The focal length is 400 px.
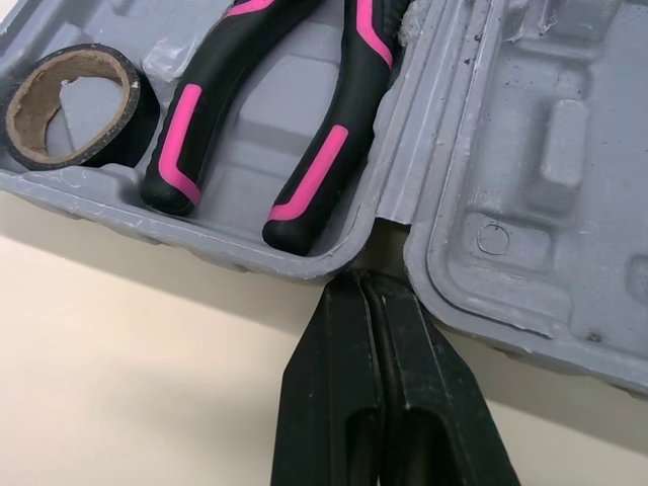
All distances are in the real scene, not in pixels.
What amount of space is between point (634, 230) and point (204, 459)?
118mm

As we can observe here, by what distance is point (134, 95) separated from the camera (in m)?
0.108

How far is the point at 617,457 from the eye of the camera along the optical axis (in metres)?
0.091

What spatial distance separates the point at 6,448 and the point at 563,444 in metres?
0.141

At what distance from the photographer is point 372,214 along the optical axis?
8.4cm

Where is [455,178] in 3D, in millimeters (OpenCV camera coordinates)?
(28, -14, 86)

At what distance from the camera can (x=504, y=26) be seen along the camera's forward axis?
0.104 meters

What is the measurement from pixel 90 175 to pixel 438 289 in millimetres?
87

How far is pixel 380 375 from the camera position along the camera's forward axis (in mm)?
60

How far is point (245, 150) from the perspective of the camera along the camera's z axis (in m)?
0.111

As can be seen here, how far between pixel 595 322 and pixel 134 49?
0.148 meters

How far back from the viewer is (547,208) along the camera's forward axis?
0.308 feet

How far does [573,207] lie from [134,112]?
11.5cm

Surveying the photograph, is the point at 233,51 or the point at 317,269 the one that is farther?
the point at 233,51

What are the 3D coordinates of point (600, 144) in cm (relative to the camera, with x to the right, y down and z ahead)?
(6.9, -2.5, 10.0)

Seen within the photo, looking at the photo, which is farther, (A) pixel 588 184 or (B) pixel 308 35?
(B) pixel 308 35

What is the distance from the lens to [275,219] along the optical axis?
0.299 ft

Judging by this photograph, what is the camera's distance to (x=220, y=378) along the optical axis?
10.6 cm

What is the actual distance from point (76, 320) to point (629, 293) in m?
0.142

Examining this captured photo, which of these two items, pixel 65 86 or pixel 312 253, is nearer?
pixel 312 253

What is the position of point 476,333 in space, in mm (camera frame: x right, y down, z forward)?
(28, 17, 75)
